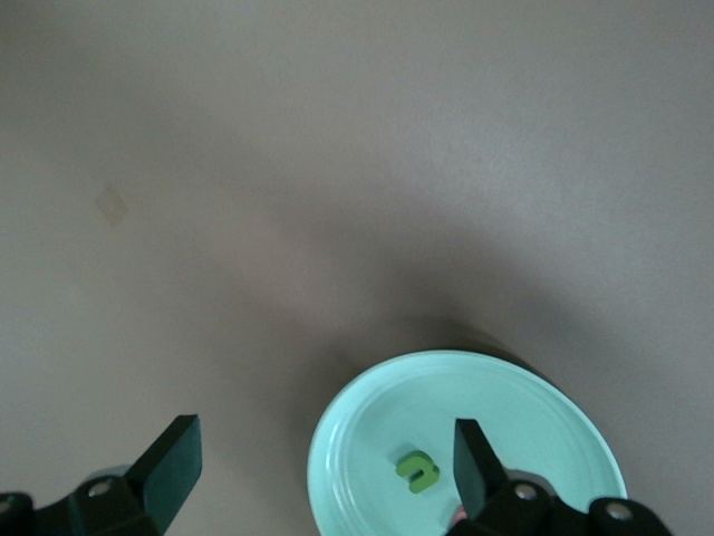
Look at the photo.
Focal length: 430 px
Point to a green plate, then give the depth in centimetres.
(536, 412), 27 centimetres
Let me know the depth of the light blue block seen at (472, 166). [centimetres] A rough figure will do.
Not in this picture.
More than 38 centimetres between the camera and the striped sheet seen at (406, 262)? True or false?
No striped sheet in this image.
